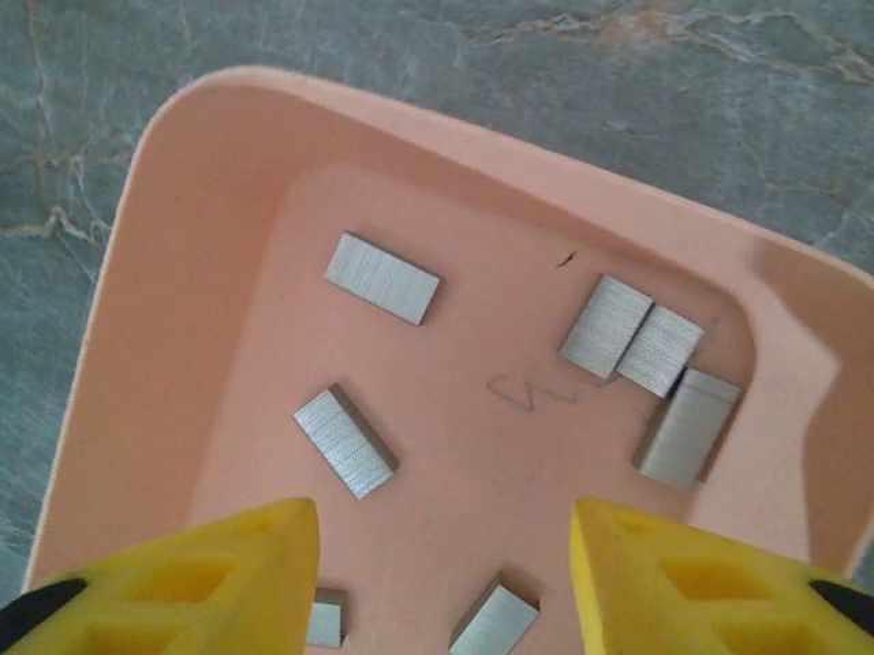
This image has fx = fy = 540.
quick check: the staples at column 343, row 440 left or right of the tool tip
Easy: left.
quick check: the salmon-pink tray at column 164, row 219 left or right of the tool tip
Easy: left.
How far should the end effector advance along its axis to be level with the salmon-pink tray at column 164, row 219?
Roughly 3.3 cm.
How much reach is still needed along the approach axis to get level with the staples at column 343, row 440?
3.6 cm along the approach axis.
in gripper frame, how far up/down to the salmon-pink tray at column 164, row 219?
Move the gripper 4.6 cm up.
